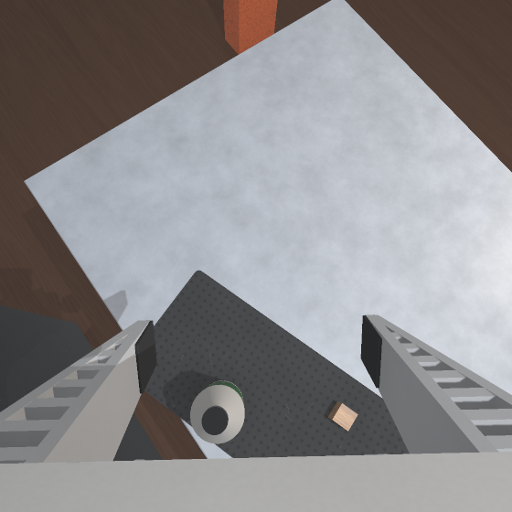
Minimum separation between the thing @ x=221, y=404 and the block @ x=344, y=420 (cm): 13.8 cm
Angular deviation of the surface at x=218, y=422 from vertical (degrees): 90°
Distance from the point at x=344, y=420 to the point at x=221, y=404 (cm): 23.3 cm
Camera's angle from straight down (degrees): 15°
